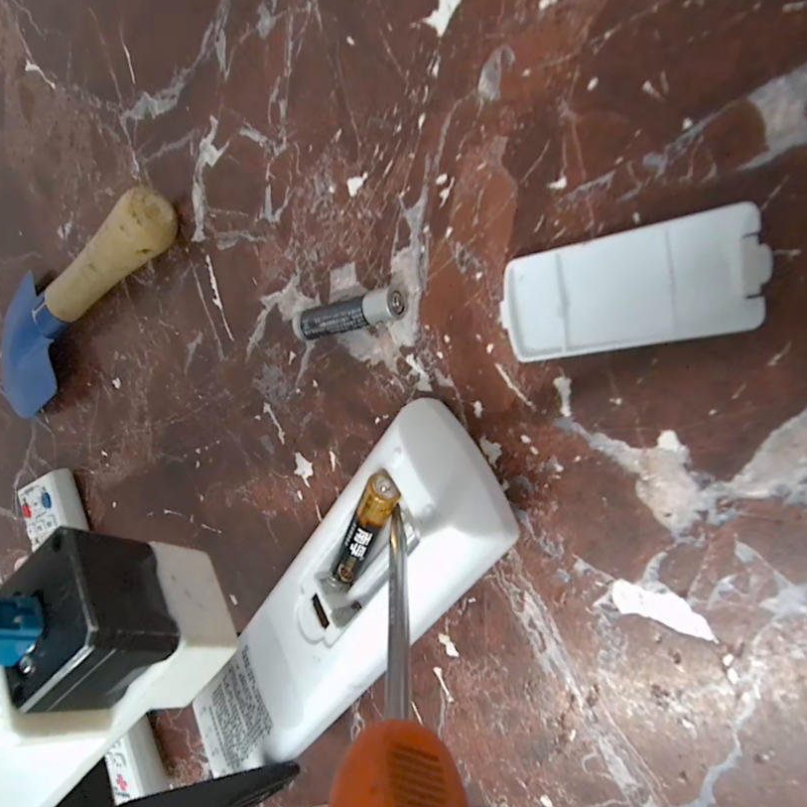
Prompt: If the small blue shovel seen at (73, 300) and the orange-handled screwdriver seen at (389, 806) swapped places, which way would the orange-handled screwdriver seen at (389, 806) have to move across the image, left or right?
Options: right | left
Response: left

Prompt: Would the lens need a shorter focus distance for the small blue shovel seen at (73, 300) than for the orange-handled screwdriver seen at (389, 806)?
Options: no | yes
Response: no

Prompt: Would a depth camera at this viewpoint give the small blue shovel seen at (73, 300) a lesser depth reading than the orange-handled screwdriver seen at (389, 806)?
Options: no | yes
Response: no

